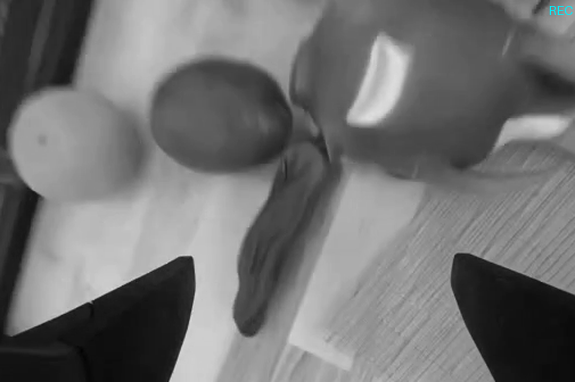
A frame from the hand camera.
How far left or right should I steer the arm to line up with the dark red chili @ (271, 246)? 2 cm left
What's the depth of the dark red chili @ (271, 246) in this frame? roughly 22 cm
